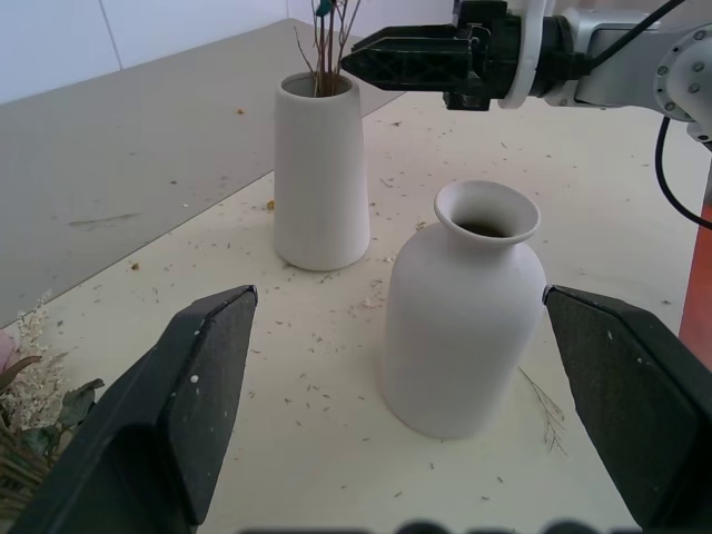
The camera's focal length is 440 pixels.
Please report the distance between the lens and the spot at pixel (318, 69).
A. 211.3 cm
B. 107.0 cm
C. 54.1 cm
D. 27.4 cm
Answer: D.
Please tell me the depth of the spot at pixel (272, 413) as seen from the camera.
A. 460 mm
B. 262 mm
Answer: B.
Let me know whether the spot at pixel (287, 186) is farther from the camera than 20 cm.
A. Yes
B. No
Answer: A.
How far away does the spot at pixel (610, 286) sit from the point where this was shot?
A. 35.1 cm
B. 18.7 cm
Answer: A.
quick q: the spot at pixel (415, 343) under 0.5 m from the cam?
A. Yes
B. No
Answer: A.
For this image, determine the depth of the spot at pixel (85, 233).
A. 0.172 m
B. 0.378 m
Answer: B.
